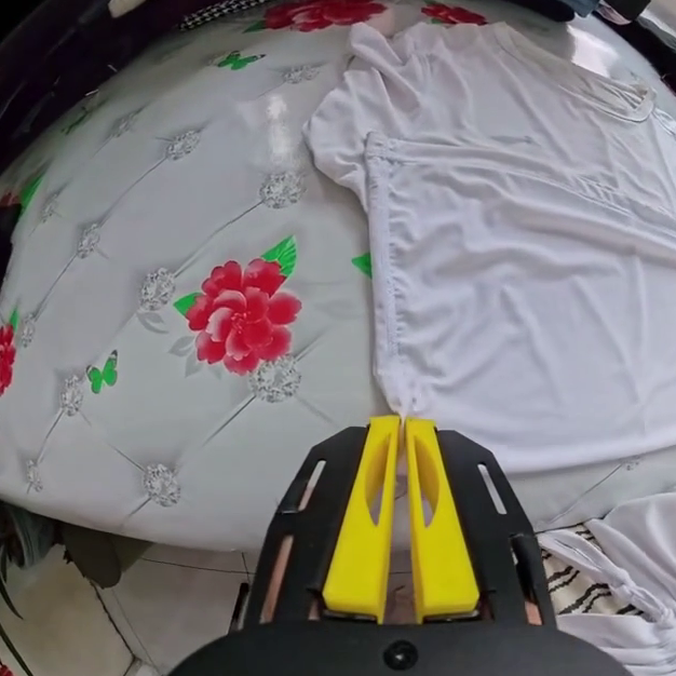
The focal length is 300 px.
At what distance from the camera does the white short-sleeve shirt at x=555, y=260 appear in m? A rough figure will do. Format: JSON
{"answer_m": 0.20}
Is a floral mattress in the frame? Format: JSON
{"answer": true}
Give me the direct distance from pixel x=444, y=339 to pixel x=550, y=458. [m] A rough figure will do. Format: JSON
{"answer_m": 0.12}
